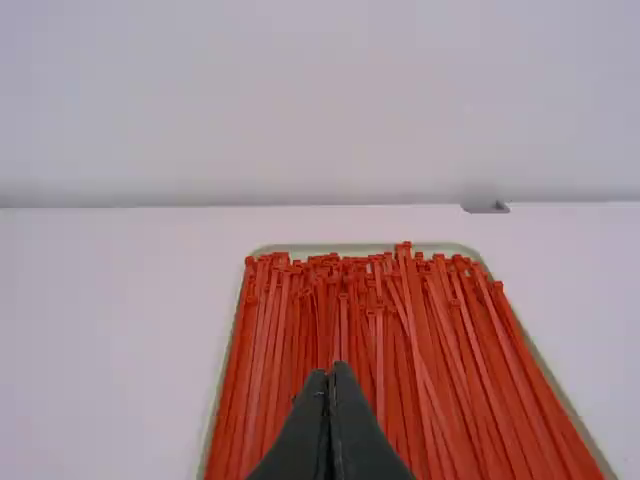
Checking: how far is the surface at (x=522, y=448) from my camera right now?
26.1 centimetres

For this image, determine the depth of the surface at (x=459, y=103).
52.4 centimetres

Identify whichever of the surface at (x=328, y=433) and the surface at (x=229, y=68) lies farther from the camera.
The surface at (x=229, y=68)

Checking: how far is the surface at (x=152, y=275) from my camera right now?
42.2 centimetres

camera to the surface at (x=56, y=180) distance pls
55.3 centimetres

